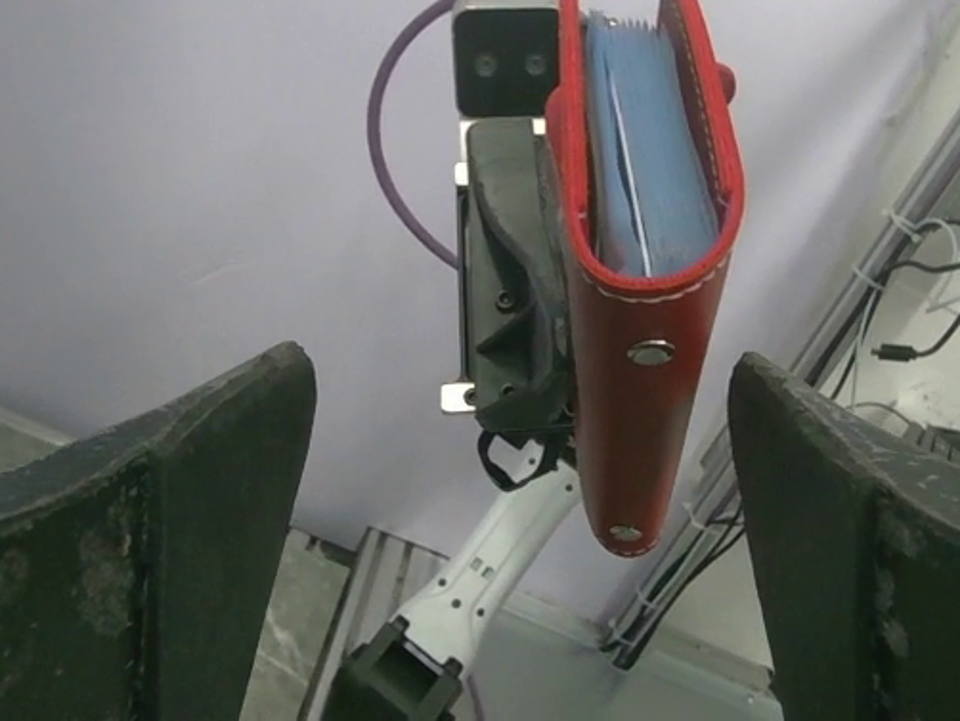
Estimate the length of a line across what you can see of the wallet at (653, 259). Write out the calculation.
Real size ≈ 2.3 cm
Opposite edges: (566, 267), (728, 253)
Apparent size = sqrt((728 - 566)^2 + (267 - 253)^2) = 163 px
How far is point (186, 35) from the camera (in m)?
0.719
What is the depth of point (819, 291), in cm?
83.2
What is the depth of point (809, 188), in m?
0.806
